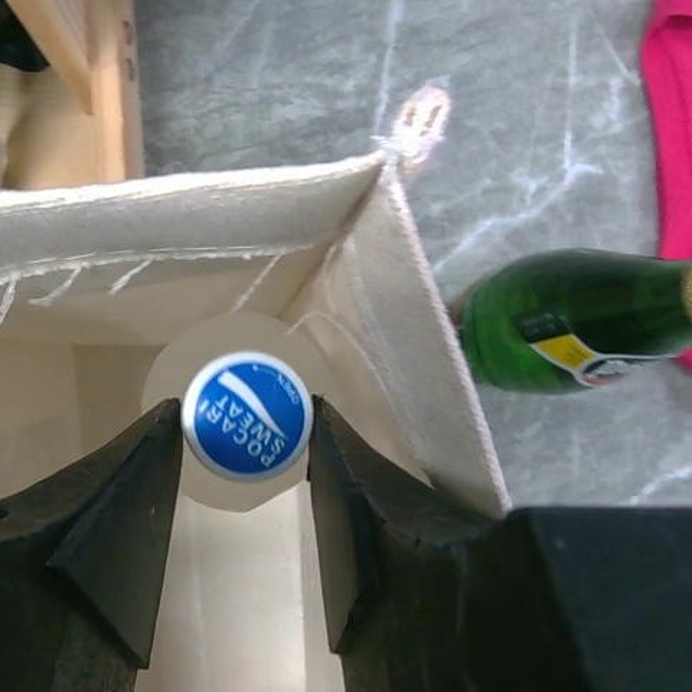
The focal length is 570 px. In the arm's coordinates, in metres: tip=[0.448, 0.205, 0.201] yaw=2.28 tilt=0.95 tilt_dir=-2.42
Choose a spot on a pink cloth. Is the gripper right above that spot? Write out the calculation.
Pink cloth: pixel (676, 58)
Where the gripper would land: (242, 413)
Gap right in the image ≈ 0.244 m
Gap up in the image ≈ 0.199 m
Image right, in the arm's axes = (cos(yaw), sin(yaw)) = (cos(2.28), sin(2.28)) = (-0.651, 0.759)
Image up, in the arm's axes = (-sin(yaw), cos(yaw)) = (-0.759, -0.651)
Move = gap right * image right + gap up * image up = 0.244 * (-0.651, 0.759) + 0.199 * (-0.759, -0.651) = (-0.310, 0.056) m
Target = tip + move = (0.448, 0.205) + (-0.310, 0.056) = (0.138, 0.261) m
Length of the move = sqrt((-0.310)^2 + 0.056^2) = 0.315 m
Lined up (within 0.02 m)? 0.315 >= 0.02, so no
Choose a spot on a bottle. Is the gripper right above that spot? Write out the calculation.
Bottle: pixel (561, 323)
Where the gripper would land: (242, 413)
Gap right in the image ≈ 0.120 m
Gap up in the image ≈ 0.031 m
Image right, in the arm's axes = (cos(yaw), sin(yaw)) = (cos(2.28), sin(2.28)) = (-0.651, 0.759)
Image up, in the arm's axes = (-sin(yaw), cos(yaw)) = (-0.759, -0.651)
Move = gap right * image right + gap up * image up = 0.120 * (-0.651, 0.759) + 0.031 * (-0.759, -0.651) = (-0.102, 0.071) m
Target = tip + move = (0.448, 0.205) + (-0.102, 0.071) = (0.346, 0.276) m
Length of the move = sqrt((-0.102)^2 + 0.071^2) = 0.124 m
Lined up (within 0.02 m)? 0.124 >= 0.02, so no
